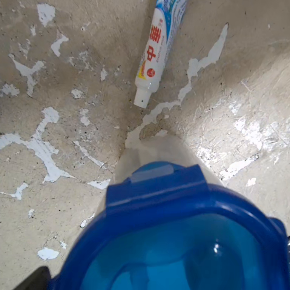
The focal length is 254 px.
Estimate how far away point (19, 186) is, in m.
0.217
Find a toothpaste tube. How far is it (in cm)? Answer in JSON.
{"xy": [161, 41], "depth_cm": 19.3}
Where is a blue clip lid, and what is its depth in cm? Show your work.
Position in the image: (175, 269)
Edges: (63, 265), (289, 265)
Size in the image = 289 - 63 = 226 px
Physical size ≈ 7.3 cm
Depth = focal length × physical size / size in the image = 254 × 7.3 / 226 = 8.2 cm
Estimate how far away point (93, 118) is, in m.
0.215
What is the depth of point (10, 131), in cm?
20.8
